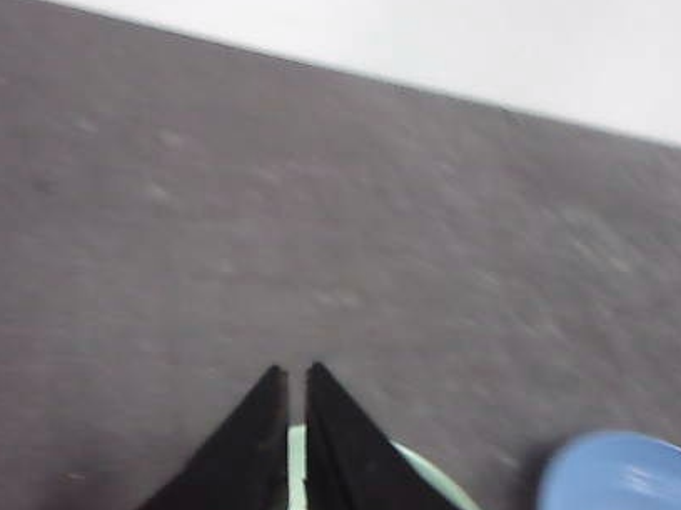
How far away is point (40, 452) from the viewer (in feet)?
1.126

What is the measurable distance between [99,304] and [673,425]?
0.399 metres

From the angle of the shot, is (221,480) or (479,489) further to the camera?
(479,489)

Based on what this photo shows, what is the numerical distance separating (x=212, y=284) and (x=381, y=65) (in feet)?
1.411

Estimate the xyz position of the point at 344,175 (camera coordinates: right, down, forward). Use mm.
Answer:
(4, -67, 636)

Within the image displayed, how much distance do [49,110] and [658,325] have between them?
0.514 m

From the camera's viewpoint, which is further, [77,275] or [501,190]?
[501,190]

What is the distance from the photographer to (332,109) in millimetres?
726

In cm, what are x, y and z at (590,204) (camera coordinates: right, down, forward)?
(25.1, -5.2, 78.0)

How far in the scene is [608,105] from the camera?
94.8 centimetres

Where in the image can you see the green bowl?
(448, 494)

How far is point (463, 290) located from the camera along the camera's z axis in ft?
1.891

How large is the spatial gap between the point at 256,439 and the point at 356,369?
37.2cm

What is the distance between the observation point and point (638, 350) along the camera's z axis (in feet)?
1.994

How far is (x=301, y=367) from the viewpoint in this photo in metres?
0.448

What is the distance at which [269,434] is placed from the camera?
99 millimetres

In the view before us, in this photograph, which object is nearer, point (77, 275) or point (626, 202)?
point (77, 275)

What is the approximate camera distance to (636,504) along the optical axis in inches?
18.32
